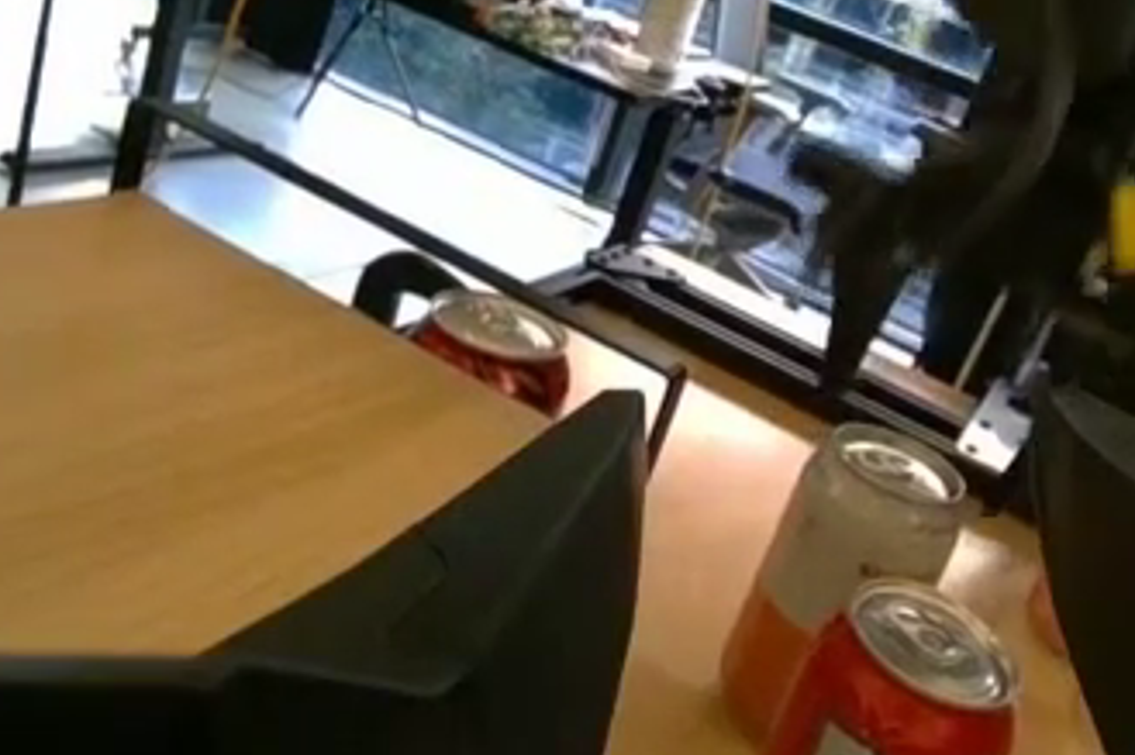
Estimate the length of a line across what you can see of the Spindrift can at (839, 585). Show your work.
Actual size: about 12.8 cm
Endpoints: (768, 729), (913, 439)
Size in pixels = sqrt((913 - 768)^2 + (729 - 439)^2) = 324 px
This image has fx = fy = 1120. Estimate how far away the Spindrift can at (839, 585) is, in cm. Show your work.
Depth = focal length * actual size / size in pixels = 1120 * 12.8 / 324 = 44.2 cm
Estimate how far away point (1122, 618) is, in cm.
8.5
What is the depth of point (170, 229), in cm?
33.8
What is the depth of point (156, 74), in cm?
289.2
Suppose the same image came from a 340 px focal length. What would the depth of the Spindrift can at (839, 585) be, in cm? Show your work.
Depth = focal length * actual size / size in pixels = 340 * 12.8 / 324 = 13.4 cm
